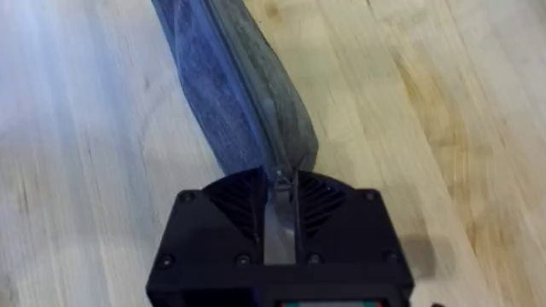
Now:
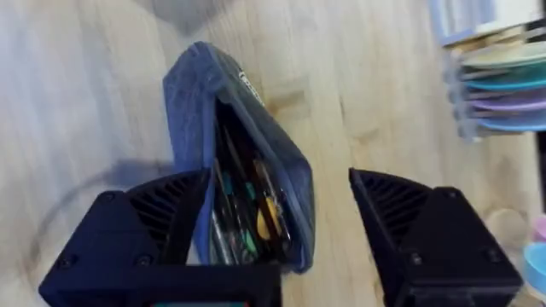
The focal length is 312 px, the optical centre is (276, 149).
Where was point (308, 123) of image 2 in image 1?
[319, 14]
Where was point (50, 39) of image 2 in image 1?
out of view
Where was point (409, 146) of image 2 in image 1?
[484, 24]
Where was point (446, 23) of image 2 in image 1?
out of view
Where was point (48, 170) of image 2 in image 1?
[48, 95]
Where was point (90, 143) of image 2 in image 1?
[84, 66]
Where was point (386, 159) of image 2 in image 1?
[447, 45]
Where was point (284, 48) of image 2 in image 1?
out of view
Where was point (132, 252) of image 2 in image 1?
on the gripper
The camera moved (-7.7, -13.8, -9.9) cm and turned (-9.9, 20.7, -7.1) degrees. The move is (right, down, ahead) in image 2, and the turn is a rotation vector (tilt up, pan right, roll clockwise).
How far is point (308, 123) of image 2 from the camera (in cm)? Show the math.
Same point in image 1: (319, 14)
Lens distortion: small
Corrected for the turn = (319, 14) rotated by (9.9, -20.7, 7.1) degrees = (225, -57)
Shift in y = -57 - 123 = -180 px
Pixels from centre = -57 - 149 = -206 px
Depth = (focal length × move down - pixels from centre × move ahead) / shift = (312 × (-13.8) - (-206) × (-9.9)) / (-180) = (-4305.6 - 2039.4) / (-180) = -6345 / (-180) = 35.2 cm
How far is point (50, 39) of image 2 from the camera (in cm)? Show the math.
Same point in image 1: out of view, so can't triangulate
Depth by eye ≈ 27.3 cm
